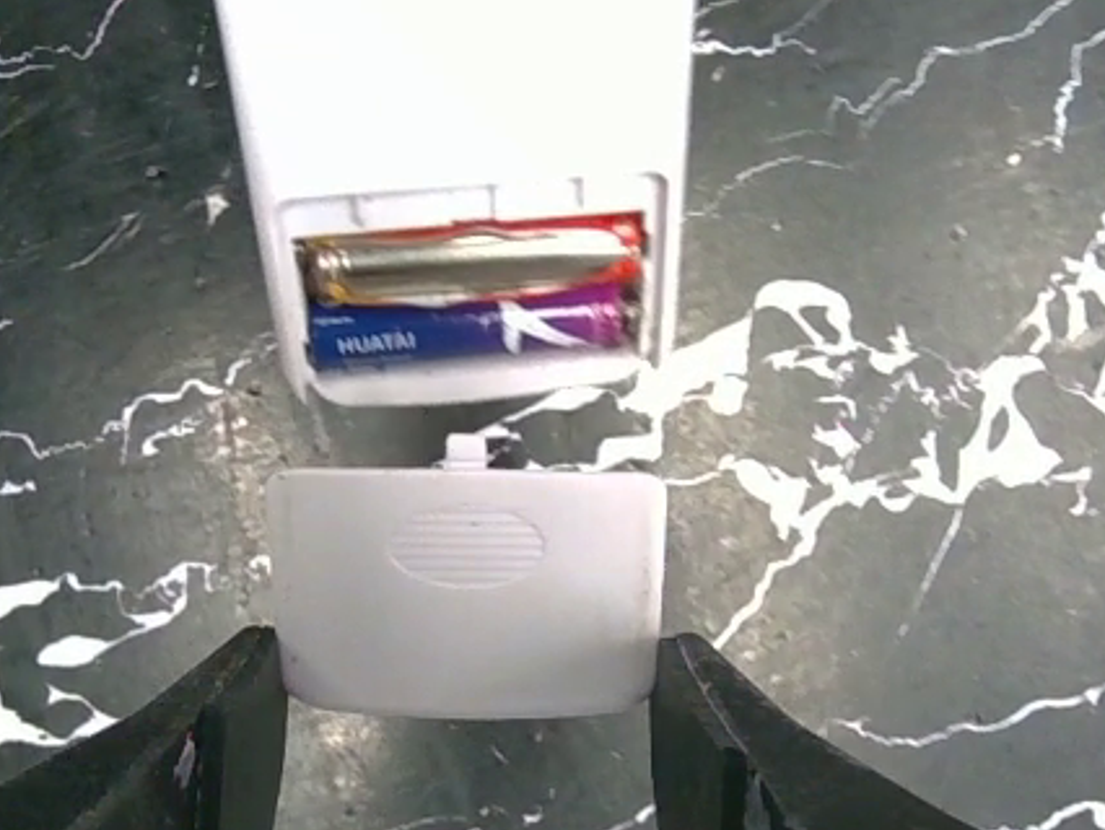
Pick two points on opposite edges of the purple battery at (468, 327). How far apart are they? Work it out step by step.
Real span ~ 4.3 cm
Endpoints: (308, 340), (632, 314)
Span in pixels = sqrt((632 - 308)**2 + (340 - 314)**2) = 325 px
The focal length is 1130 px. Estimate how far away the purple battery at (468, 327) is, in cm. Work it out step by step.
Depth = focal length * real span / span in pixels = 1130 * 4.3 / 325 = 15.0 cm
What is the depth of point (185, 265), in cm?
23.2
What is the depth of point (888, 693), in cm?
25.0
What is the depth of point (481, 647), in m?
0.14
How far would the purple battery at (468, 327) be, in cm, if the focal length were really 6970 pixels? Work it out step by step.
Depth = focal length * real span / span in pixels = 6970 * 4.3 / 325 = 92.2 cm
